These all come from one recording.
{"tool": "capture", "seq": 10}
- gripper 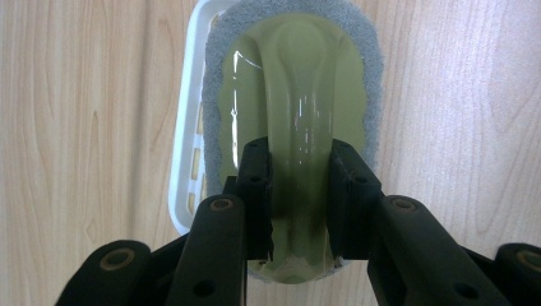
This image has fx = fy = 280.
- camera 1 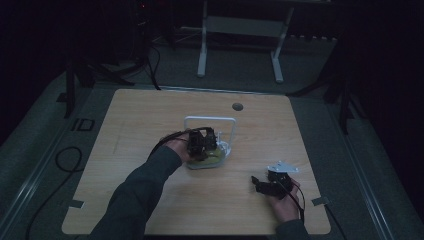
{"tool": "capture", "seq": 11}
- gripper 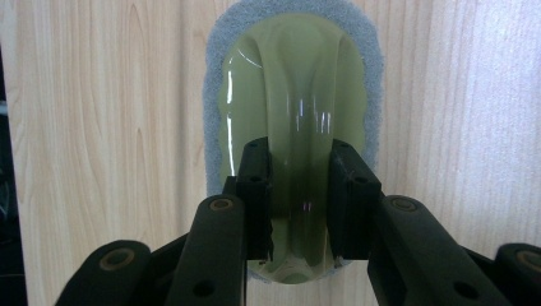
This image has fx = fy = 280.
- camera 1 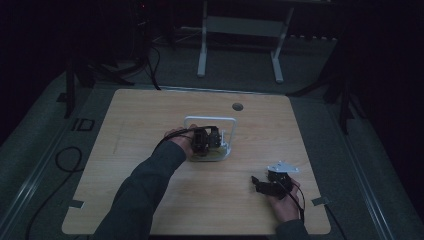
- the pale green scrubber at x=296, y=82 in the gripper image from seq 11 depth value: 9.4 centimetres
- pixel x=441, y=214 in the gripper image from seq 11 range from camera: 15.6 centimetres
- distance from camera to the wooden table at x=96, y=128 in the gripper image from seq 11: 25.0 centimetres
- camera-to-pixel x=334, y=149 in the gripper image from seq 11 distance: 9.7 centimetres
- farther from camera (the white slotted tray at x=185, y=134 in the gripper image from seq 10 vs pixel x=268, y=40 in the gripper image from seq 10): the white slotted tray at x=185, y=134 in the gripper image from seq 10
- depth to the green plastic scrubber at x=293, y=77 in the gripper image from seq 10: 9.3 centimetres
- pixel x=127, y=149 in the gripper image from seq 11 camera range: 24.0 centimetres
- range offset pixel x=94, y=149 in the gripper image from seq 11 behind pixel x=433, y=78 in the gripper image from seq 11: 10.8 centimetres
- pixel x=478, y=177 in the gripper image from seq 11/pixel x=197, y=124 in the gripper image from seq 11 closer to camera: pixel x=478, y=177 in the gripper image from seq 11
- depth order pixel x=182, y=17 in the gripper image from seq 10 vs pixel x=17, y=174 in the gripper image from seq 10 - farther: pixel x=17, y=174 in the gripper image from seq 10
